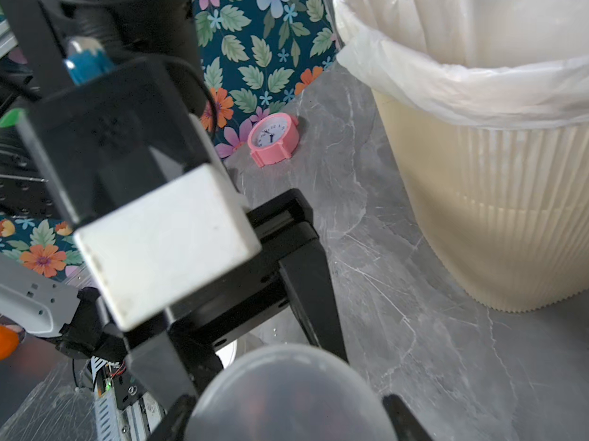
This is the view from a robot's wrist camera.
Question: In this picture, how far from the camera is pixel (x=376, y=12)? I need it in centimeters. Format: JSON
Answer: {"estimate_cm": 28.8}

Question: Tell me how far into the scene pixel (x=578, y=218) sits, measured from the camera. I need it in centimeters. Format: JSON
Answer: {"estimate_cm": 21.3}

Question: What's the distance between pixel (x=463, y=240) and pixel (x=376, y=12)? I need it in centimeters. Format: JSON
Answer: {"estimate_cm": 20.4}

Question: how far is it pixel (x=578, y=218) to pixel (x=521, y=190)
I need it in centimeters. Format: JSON
Answer: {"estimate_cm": 5.1}

Question: Hey, which is nearer the camera, pixel (x=349, y=21) or pixel (x=175, y=102)? Format: JSON
Answer: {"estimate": "pixel (x=175, y=102)"}

Question: Which sits closer to the camera, pixel (x=521, y=190) or pixel (x=463, y=240), in this frame? Format: JSON
Answer: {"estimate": "pixel (x=521, y=190)"}

Question: Pixel (x=564, y=338): more than 20 centimeters from the lens or not? Format: JSON
Answer: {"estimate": true}

